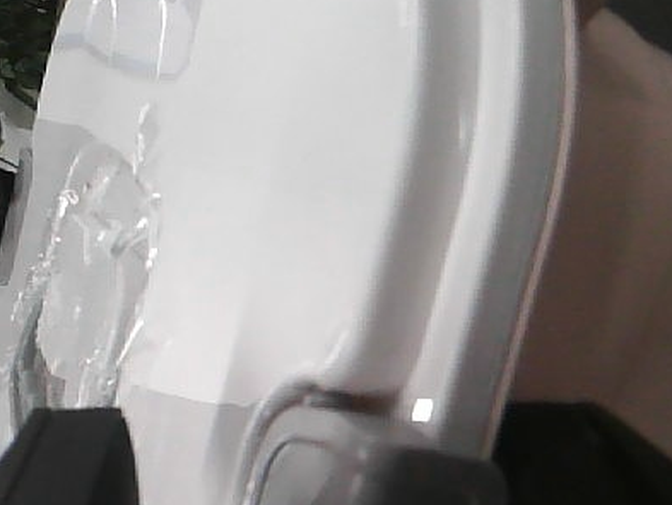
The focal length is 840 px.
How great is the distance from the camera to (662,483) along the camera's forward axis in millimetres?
88

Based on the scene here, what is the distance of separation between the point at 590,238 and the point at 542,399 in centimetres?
2.4

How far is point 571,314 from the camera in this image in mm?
120

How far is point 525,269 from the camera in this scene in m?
0.091

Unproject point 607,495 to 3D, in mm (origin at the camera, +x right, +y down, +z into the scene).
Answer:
(27, 25, 89)

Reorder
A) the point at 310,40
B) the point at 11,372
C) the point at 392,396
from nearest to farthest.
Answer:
the point at 392,396, the point at 310,40, the point at 11,372

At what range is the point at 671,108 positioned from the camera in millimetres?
146

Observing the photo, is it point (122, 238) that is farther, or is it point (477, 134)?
point (122, 238)

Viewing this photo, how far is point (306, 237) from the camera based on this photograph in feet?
0.393

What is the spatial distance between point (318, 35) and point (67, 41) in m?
0.180

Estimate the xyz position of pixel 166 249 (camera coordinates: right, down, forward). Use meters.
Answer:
(-0.032, -0.001, 0.160)

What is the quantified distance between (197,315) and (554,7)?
3.05 inches

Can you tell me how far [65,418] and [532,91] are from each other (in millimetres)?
63

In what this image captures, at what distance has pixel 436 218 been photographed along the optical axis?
10.1 centimetres

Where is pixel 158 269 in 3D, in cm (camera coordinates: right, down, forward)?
(-3.4, 0.3, 16.1)

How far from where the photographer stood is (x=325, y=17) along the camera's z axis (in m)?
0.123

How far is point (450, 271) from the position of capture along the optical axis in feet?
0.323

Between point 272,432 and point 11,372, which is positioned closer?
point 272,432

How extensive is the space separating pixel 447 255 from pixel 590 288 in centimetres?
3.2

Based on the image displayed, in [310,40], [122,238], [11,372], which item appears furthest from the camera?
[11,372]

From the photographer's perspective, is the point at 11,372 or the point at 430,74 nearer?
the point at 430,74

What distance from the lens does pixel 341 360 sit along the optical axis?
0.326 ft
